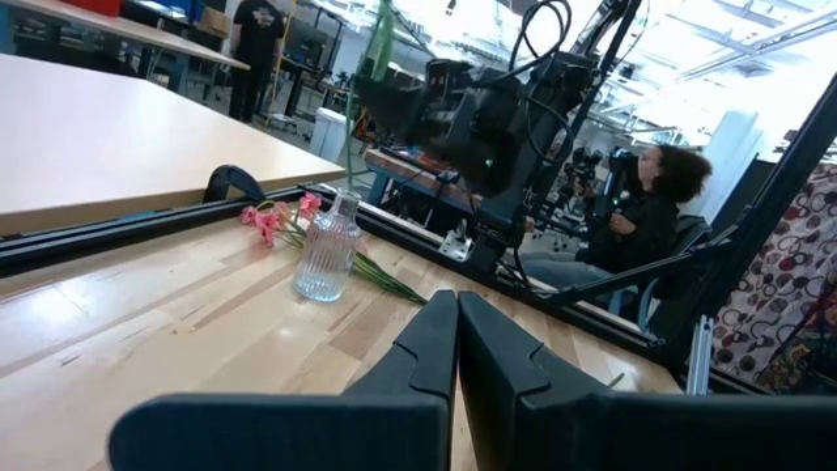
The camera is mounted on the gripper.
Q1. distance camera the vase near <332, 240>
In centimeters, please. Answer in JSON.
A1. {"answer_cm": 47.9}

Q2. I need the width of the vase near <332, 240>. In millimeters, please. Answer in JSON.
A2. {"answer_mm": 58}

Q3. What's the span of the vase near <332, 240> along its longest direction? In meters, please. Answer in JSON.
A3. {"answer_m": 0.133}

